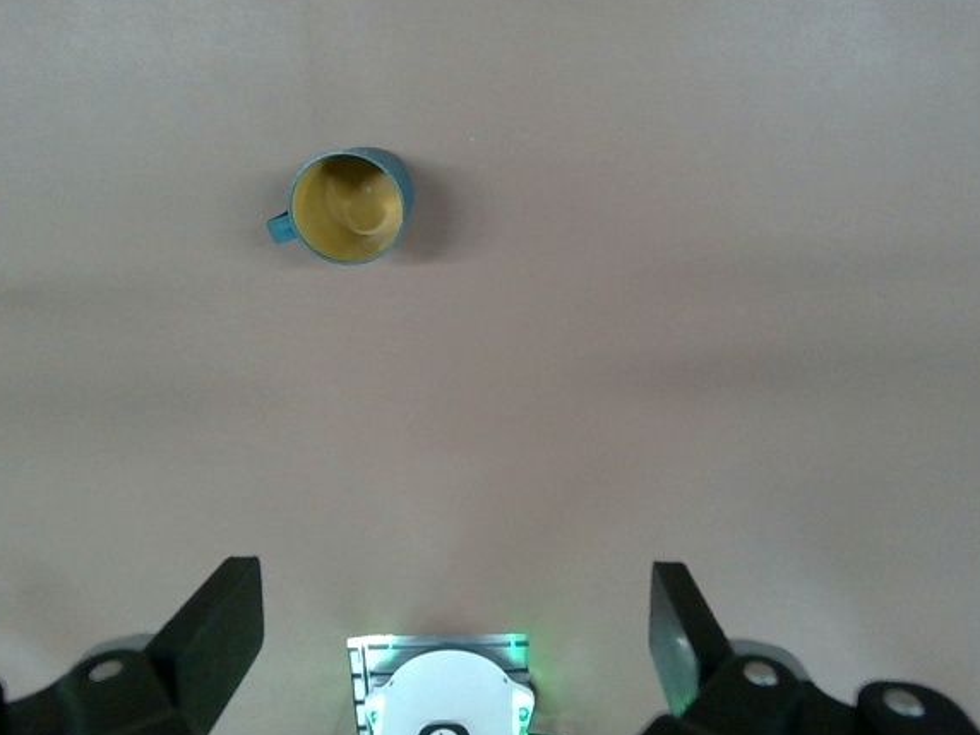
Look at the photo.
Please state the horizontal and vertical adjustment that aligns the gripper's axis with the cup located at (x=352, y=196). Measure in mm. Left 115 millimetres / up 130 millimetres
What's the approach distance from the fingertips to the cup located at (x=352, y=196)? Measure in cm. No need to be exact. 41 centimetres
